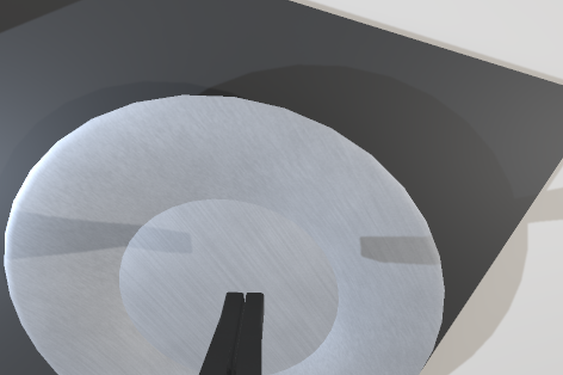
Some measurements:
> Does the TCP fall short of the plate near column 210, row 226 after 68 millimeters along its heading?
Nope
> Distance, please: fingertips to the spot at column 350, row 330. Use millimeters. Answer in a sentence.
I estimate 59 millimeters.
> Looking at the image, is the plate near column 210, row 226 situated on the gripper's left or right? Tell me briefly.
left
